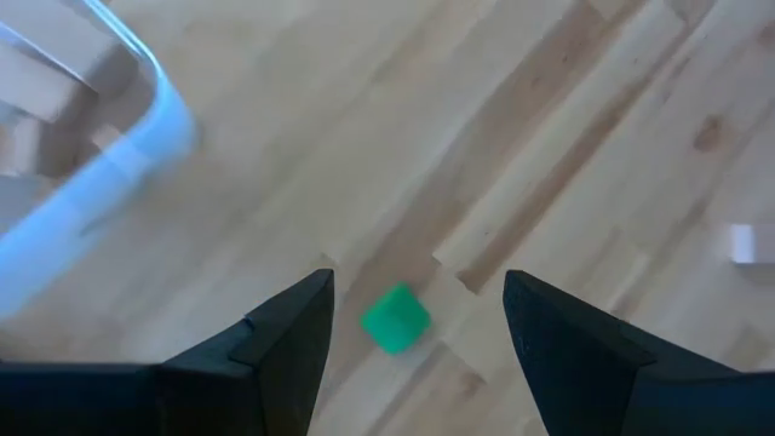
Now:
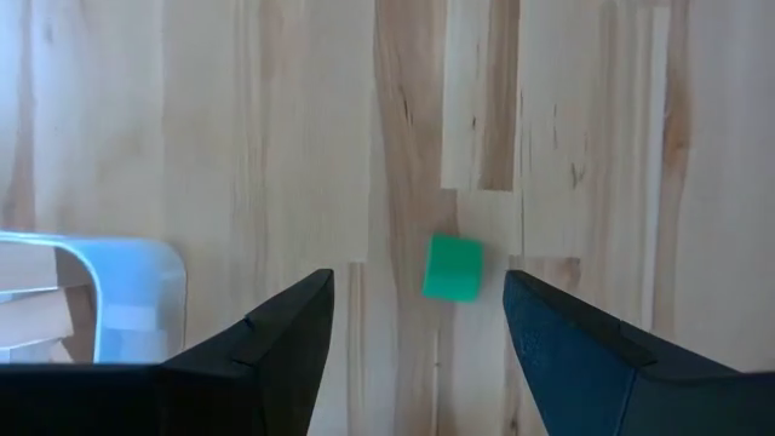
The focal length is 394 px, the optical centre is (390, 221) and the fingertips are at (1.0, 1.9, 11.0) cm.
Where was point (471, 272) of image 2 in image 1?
[411, 330]
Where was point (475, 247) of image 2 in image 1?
[424, 314]
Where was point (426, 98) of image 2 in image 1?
[474, 185]
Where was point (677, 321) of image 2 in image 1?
out of view
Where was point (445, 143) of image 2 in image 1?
[460, 226]
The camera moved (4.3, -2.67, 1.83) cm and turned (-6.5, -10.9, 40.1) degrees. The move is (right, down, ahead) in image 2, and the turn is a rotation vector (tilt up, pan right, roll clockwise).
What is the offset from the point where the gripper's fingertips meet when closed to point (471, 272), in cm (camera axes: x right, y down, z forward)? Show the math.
Match in image 1: (411, 330)
Lens distortion: small
Corrected for the turn = (411, 330) rotated by (6.5, 10.9, -40.1) degrees = (533, 225)
Shift in x = 533 - 471 = 62 px
Pixels from centre = 533 - 390 = 143 px
Depth = (focal length * move right - pixels from centre * move ahead) / shift = (394 * 4.3 - 143 * 1.83) / 62 = (1694.2 - 261.69) / 62 = 1432.51 / 62 = 23.1 cm
Right of the camera = (x - centre x) * depth / focal length = (471 - 390) * 23.1 / 394 = 4.7 cm
Down from the camera = (y - centre y) * depth / focal length = (272 - 221) * 23.1 / 394 = 3.0 cm
From the fingertips = (right, down, depth) - fingertips = (4.7, 3.0, 23.1) - (1.0, 1.9, 11.0) = (3.7, 1.1, 12.1) cm
Between the fingers? no
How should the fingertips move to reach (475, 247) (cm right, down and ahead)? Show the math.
Match in image 1: (424, 314)
Lens distortion: small
Corrected for the turn = (424, 314) rotated by (6.5, 10.9, -40.1) degrees = (534, 204)
Shift in x = 534 - 475 = 59 px
Pixels from centre = 534 - 390 = 144 px
Depth = (focal length * move right - pixels from centre * move ahead) / shift = (394 * 4.3 - 144 * 1.83) / 59 = (1694.2 - 263.52) / 59 = 1430.68 / 59 = 24.2 cm
Right of the camera = (x - centre x) * depth / focal length = (475 - 390) * 24.2 / 394 = 5.2 cm
Down from the camera = (y - centre y) * depth / focal length = (247 - 221) * 24.2 / 394 = 1.6 cm
From the fingertips = (right, down, depth) - fingertips = (5.2, 1.6, 24.2) - (1.0, 1.9, 11.0) = (4.2, -0.3, 13.2) cm
Between the fingers? no
